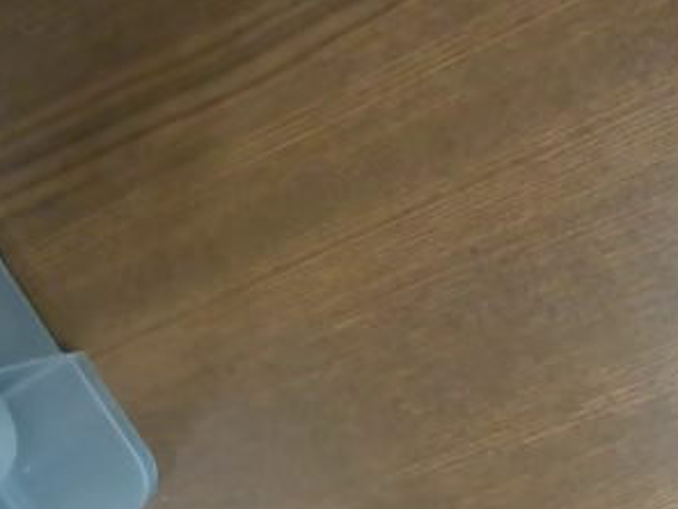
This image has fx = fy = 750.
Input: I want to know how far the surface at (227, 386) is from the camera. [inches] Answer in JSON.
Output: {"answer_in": 13.1}
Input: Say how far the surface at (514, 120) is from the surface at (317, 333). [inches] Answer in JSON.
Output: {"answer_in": 4.7}
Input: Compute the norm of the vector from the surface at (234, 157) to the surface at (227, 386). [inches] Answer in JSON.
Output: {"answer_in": 3.9}
